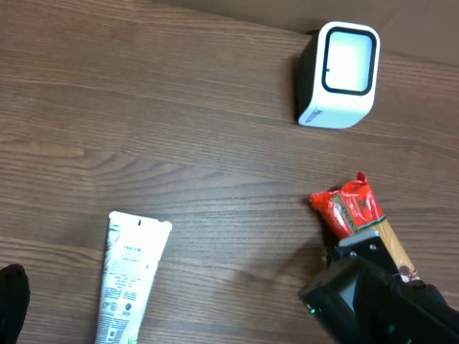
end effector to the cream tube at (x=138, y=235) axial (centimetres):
23
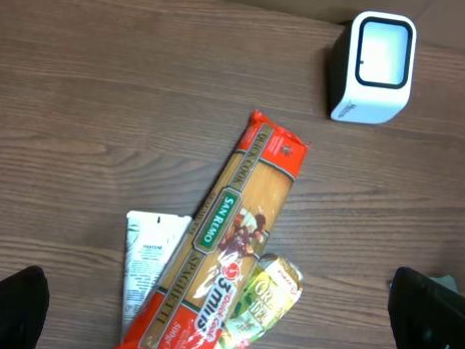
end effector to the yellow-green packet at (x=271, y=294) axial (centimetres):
18
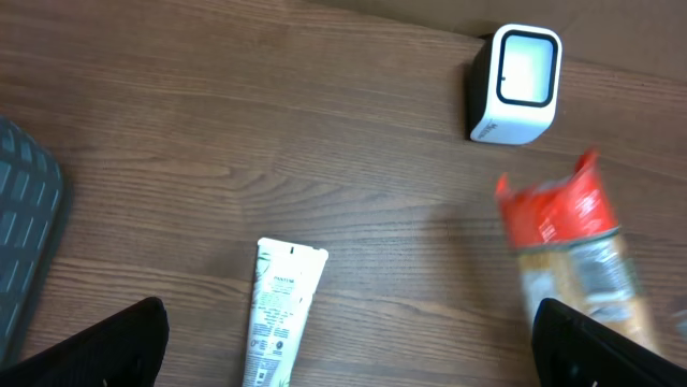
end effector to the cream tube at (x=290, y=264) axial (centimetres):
23
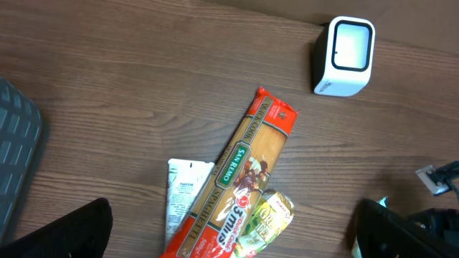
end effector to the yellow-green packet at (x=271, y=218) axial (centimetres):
18
